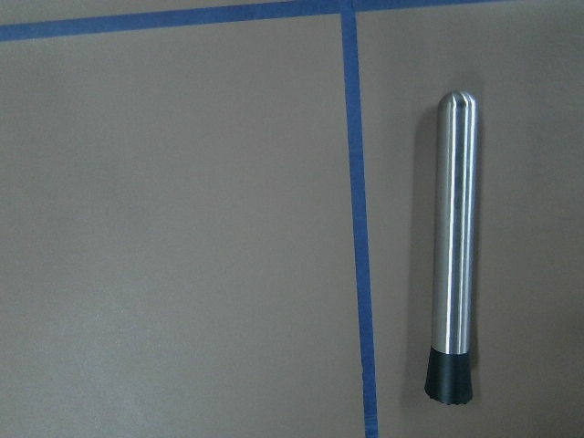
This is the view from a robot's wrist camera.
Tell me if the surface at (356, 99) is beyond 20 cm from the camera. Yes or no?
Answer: Yes
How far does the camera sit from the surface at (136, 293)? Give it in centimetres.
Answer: About 30.1 cm
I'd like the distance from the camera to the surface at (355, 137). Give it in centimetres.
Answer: About 28.6 cm
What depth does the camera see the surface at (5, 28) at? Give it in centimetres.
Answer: About 27.2 cm
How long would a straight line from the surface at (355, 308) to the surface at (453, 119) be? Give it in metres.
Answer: About 0.144 m
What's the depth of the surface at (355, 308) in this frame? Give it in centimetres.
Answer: About 30.5 cm
